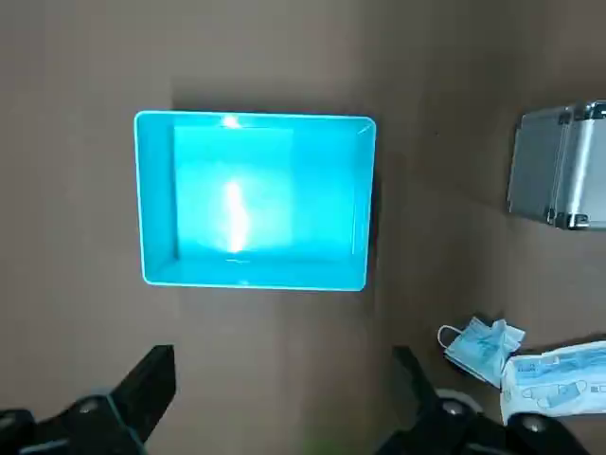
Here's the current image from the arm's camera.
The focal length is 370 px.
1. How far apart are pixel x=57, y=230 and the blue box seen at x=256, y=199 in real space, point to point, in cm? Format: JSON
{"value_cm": 34.3}
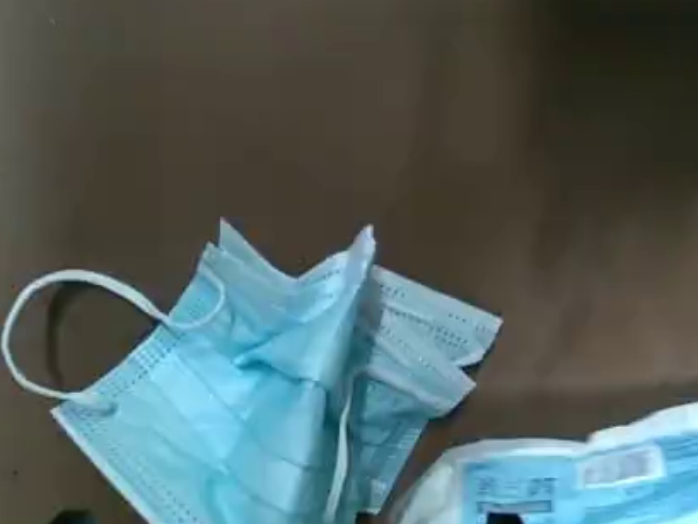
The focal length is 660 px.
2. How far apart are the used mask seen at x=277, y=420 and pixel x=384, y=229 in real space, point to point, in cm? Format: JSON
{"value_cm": 7.2}
